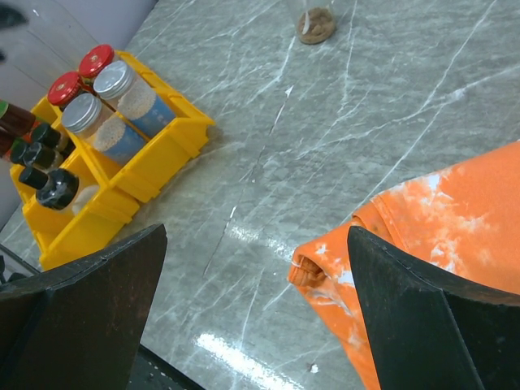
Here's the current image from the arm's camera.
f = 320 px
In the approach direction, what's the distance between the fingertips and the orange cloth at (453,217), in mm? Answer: 94 millimetres.
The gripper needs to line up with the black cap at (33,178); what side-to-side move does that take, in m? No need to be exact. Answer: Left: 0.30 metres.
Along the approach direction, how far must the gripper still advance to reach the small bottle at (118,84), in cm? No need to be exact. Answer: 30 centimetres.
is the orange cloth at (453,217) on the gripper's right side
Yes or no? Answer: Yes.
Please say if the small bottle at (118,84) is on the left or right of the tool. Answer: Left.
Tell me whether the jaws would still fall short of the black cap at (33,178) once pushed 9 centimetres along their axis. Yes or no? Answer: Yes.
